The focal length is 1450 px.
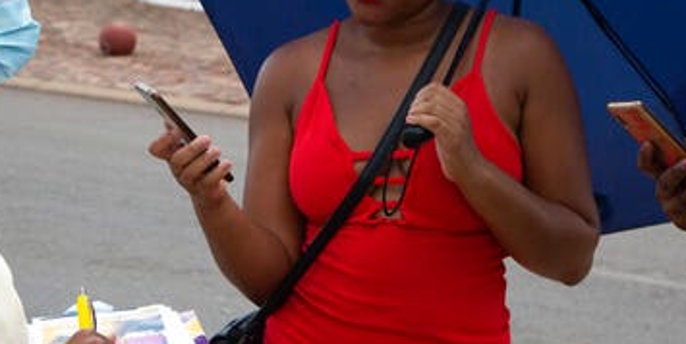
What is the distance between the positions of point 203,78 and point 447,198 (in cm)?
1112

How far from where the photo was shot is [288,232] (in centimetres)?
258

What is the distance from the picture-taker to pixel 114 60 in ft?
47.1

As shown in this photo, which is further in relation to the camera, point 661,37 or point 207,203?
point 661,37

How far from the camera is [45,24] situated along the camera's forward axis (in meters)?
16.8

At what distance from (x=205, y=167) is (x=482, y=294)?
20.7 inches

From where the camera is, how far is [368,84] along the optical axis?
2555mm

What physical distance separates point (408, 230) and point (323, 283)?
0.18m

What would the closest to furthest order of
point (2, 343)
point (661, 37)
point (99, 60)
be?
point (2, 343) < point (661, 37) < point (99, 60)

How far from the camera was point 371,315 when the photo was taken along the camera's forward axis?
2474 millimetres

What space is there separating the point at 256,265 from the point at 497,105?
1.66 ft

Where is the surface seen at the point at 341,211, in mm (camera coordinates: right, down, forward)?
(-3, 67, 2467)

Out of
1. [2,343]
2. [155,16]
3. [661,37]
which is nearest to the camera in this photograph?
[2,343]

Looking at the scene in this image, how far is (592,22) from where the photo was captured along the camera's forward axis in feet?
9.83

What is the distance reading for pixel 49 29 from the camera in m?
16.5

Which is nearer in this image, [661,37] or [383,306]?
[383,306]

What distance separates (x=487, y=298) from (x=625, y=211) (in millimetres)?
655

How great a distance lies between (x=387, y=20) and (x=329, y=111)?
0.62ft

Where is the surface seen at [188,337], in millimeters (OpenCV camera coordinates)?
(-271, 289, 2551)

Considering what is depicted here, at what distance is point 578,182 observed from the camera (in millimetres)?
2507

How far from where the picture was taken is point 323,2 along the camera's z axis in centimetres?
308

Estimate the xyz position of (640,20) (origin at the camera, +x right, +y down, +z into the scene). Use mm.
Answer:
(613, -312, 2983)

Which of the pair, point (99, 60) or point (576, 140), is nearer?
point (576, 140)
